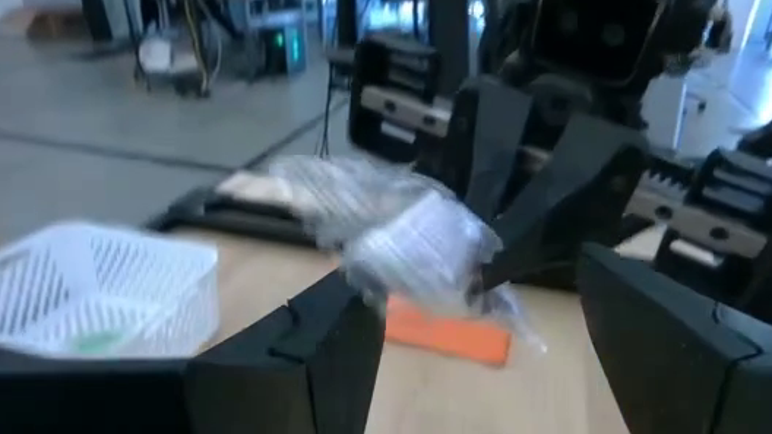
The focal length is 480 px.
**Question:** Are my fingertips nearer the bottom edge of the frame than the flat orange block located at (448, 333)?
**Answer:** no

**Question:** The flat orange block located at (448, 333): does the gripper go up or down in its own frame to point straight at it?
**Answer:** down

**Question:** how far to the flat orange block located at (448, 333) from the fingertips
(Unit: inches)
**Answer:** approx. 15.6 inches

